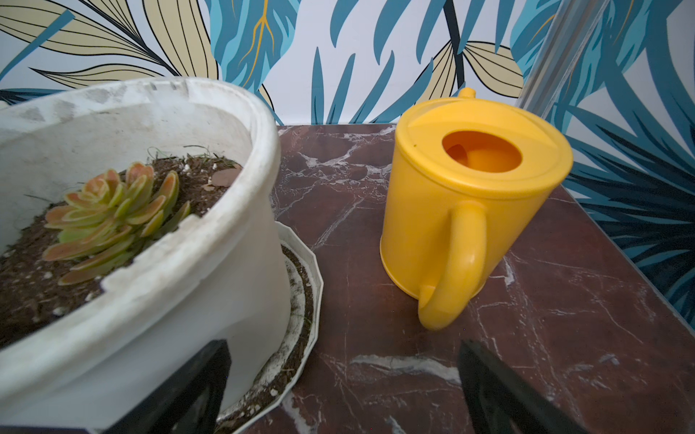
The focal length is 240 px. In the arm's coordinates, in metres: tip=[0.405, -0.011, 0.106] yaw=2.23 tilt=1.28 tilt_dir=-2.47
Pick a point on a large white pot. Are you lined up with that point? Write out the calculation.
Large white pot: at (210, 263)
Where the gripper would land if it went straight down: (345, 406)
Error right in the picture ≈ -0.035 m
Error up in the picture ≈ 0.004 m
Picture right, in the arm's axes = (cos(yaw), sin(yaw)) = (cos(2.23), sin(2.23)) = (-0.612, 0.790)
Picture up, in the arm's axes = (-sin(yaw), cos(yaw)) = (-0.790, -0.612)
Move = error right × picture right + error up × picture up = -0.035 × (-0.612, 0.790) + 0.004 × (-0.790, -0.612) = (0.018, -0.030) m
Goal = tip + move = (0.405, -0.011) + (0.018, -0.030) = (0.423, -0.041) m
Distance to move = √(0.018² + (-0.030)²) = 0.035 m
Lined up (within 0.02 m)? 0.035 ≥ 0.02, so no
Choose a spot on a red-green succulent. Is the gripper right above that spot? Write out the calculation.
Red-green succulent: at (109, 214)
Where the gripper would land if it went straight down: (345, 406)
Error right in the picture ≈ -0.106 m
Error up in the picture ≈ 0.044 m
Picture right, in the arm's axes = (cos(yaw), sin(yaw)) = (cos(2.23), sin(2.23)) = (-0.612, 0.790)
Picture up, in the arm's axes = (-sin(yaw), cos(yaw)) = (-0.790, -0.612)
Move = error right × picture right + error up × picture up = -0.106 × (-0.612, 0.790) + 0.044 × (-0.790, -0.612) = (0.030, -0.111) m
Goal = tip + move = (0.405, -0.011) + (0.030, -0.111) = (0.435, -0.122) m
Distance to move = √(0.030² + (-0.111)²) = 0.115 m
Lined up (within 0.02 m)? 0.115 ≥ 0.02, so no
